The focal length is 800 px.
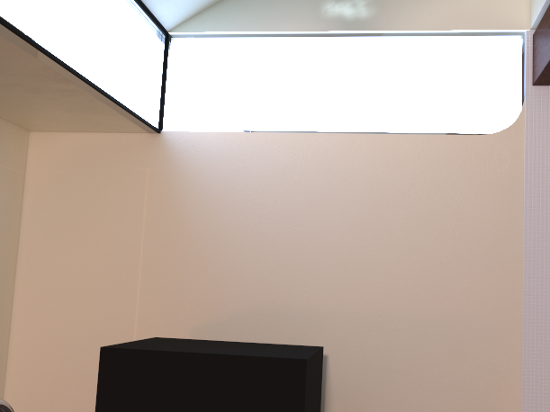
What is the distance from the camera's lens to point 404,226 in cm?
433

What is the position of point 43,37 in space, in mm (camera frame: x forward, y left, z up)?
(3164, 922, 672)

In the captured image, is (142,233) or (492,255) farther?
(142,233)

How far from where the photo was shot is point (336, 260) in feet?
14.3

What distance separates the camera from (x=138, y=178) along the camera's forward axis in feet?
15.0

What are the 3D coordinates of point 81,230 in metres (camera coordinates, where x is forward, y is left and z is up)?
(4.59, 1.12, -0.14)

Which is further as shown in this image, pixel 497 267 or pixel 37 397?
pixel 37 397

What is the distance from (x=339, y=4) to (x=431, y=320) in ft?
6.09

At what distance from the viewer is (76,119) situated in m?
4.30

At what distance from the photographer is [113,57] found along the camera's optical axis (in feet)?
13.0

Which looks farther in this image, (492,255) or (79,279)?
(79,279)

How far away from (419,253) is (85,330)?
6.30 ft

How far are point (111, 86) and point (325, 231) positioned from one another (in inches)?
54.6

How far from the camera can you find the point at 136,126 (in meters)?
4.43

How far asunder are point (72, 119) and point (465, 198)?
2.17 metres

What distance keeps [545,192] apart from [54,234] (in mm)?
2743

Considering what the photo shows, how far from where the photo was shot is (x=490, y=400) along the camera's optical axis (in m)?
4.17

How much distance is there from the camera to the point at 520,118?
432 cm

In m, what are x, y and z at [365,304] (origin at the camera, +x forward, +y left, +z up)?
(4.31, -0.49, -0.53)

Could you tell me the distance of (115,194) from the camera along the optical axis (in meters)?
4.58

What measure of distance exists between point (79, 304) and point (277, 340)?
116 centimetres
